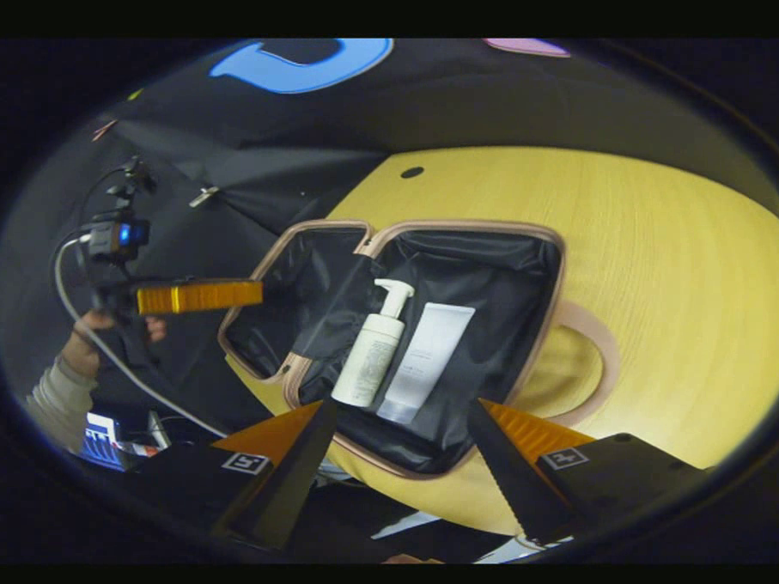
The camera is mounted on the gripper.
- What's the camera depth reading for the pale pink bag handle (centimetres)? Digits only.
= 19.1
- is the white tube at (443, 321) thinner than 10 centimeters across
(yes/no)
= Yes.
- From the camera, how far is the white tube at (443, 321) (centimetres)? Digits only.
= 29.0
